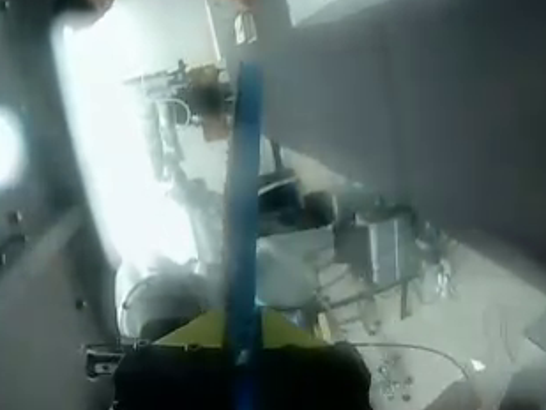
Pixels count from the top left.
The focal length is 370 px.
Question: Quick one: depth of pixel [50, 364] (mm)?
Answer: 3377

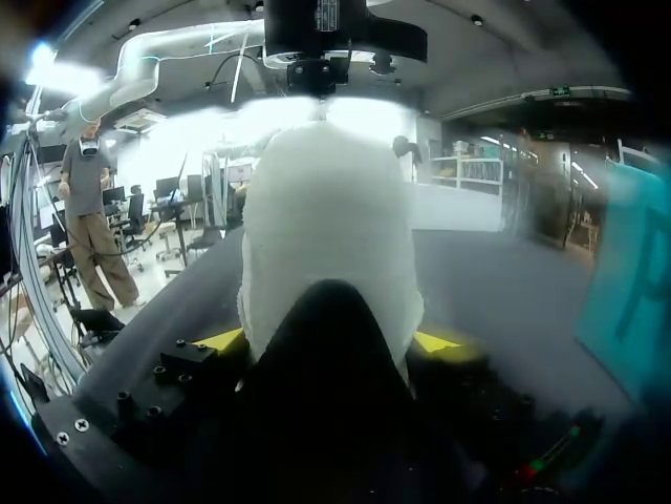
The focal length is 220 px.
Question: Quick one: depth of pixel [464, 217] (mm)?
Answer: 456

